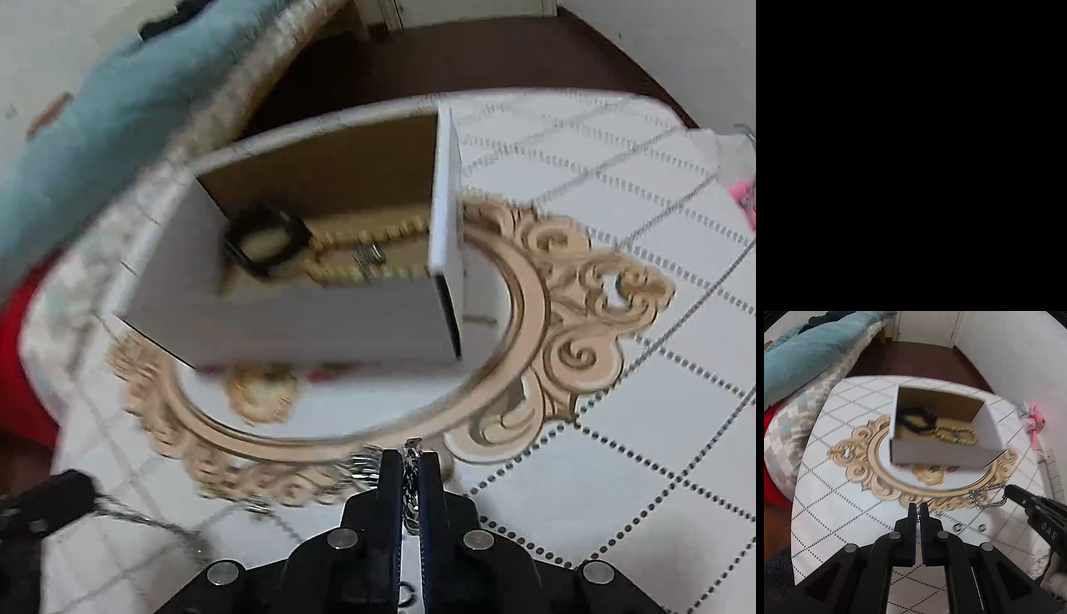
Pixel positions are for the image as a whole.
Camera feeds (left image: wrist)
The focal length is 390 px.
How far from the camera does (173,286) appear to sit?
22.4cm

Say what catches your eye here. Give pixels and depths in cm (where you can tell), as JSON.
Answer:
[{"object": "open white cardboard box", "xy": [297, 320], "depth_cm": 16.7}, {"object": "silver chain bracelet", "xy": [412, 477]}]

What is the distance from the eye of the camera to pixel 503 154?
261 mm

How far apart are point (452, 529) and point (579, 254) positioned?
7.01 inches

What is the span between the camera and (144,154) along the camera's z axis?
17.67 inches

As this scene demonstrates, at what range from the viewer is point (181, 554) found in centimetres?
17.0

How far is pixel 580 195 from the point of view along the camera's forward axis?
8.74 inches

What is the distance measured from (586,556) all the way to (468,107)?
34.3 centimetres

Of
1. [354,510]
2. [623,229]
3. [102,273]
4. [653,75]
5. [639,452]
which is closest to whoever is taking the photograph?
[354,510]

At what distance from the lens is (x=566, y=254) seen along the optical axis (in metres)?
0.201

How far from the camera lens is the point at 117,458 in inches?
8.66

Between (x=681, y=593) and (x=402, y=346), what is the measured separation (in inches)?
7.01

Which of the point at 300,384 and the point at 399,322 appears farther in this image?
the point at 300,384

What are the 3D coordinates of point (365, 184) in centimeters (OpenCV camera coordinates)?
(-0.9, -8.0, 24.2)

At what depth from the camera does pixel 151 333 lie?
0.644ft

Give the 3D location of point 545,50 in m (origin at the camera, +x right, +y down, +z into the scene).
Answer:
(0.664, -1.123, 1.268)

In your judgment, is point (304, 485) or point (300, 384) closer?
point (304, 485)

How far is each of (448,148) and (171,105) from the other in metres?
0.509
